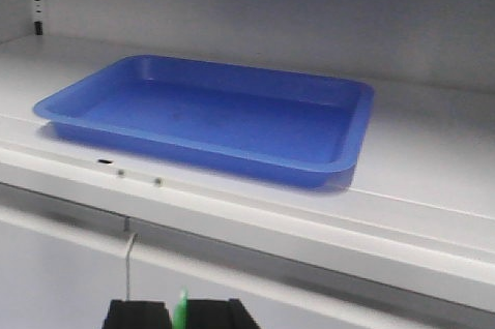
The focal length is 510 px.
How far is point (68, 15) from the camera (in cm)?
91.8
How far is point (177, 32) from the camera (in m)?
0.85
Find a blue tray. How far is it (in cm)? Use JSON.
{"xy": [274, 125], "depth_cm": 57.4}
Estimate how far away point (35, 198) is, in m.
0.51
